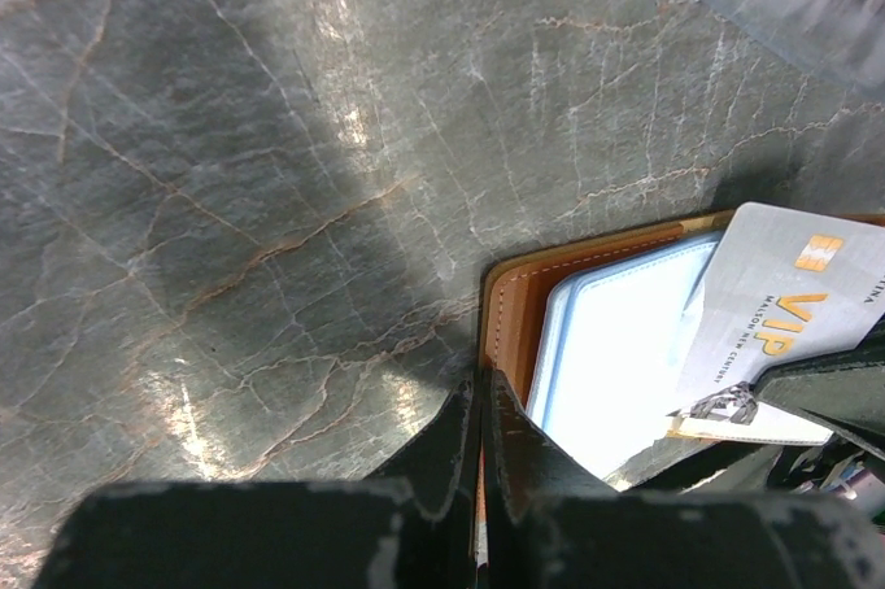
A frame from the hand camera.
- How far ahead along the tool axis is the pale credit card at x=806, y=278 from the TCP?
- 2.4 centimeters
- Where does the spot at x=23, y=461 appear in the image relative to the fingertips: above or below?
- below
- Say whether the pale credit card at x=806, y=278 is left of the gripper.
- no
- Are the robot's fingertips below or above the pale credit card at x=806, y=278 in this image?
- below
